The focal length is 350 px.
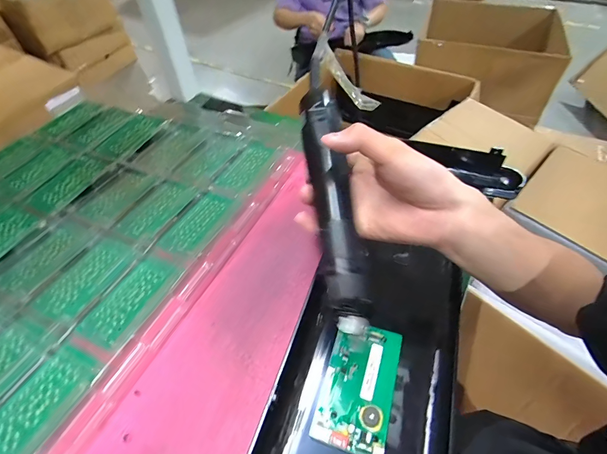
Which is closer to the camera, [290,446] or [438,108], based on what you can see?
[290,446]

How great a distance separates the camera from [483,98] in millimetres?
1517

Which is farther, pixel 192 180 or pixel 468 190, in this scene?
pixel 192 180

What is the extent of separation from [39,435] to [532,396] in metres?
0.708

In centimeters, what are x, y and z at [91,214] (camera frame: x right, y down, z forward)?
(-27.6, -1.7, 46.3)

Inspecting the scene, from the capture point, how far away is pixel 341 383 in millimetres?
313

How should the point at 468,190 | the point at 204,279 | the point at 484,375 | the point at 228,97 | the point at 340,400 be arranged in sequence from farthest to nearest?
the point at 228,97 → the point at 484,375 → the point at 204,279 → the point at 340,400 → the point at 468,190

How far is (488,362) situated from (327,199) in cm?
56.1

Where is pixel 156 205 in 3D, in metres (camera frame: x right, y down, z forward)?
(-0.193, -0.028, 0.467)

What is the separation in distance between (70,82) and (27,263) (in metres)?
0.864

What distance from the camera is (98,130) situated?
56.8cm

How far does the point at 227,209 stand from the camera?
0.451 m

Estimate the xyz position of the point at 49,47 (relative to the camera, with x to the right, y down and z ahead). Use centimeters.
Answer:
(-145.1, -103.3, 202.3)

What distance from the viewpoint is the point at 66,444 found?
292mm

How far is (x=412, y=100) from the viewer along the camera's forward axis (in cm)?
129.5

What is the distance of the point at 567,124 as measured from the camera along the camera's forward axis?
6.408 feet

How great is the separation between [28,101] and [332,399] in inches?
45.01

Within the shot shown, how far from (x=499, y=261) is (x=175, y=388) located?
11.92 inches

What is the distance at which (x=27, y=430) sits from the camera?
298 mm

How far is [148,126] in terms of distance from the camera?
56.9cm

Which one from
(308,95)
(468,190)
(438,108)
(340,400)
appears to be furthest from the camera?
(438,108)

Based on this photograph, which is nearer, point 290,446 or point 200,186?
point 290,446

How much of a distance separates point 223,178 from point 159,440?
12.46 inches
